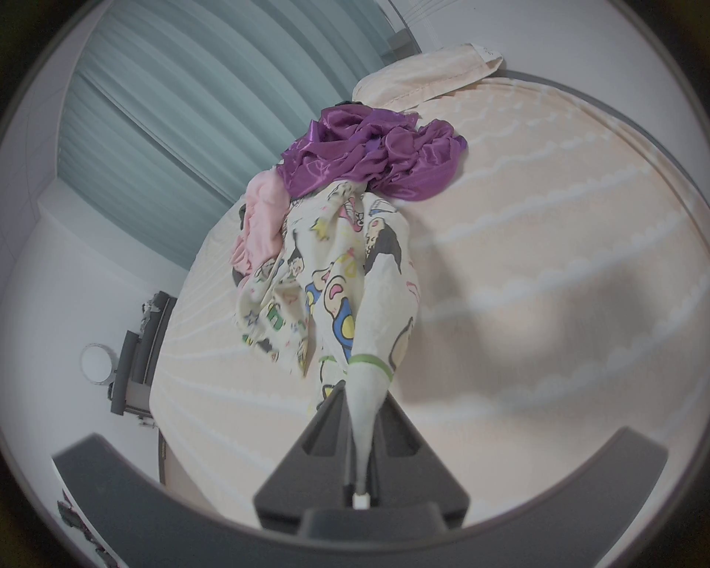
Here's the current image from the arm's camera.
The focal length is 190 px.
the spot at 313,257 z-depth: 13.0 centimetres
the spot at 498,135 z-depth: 19.3 centimetres
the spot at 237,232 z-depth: 68.4 centimetres
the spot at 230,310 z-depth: 37.2 centimetres
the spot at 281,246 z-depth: 26.9 centimetres
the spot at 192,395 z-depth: 32.9 centimetres
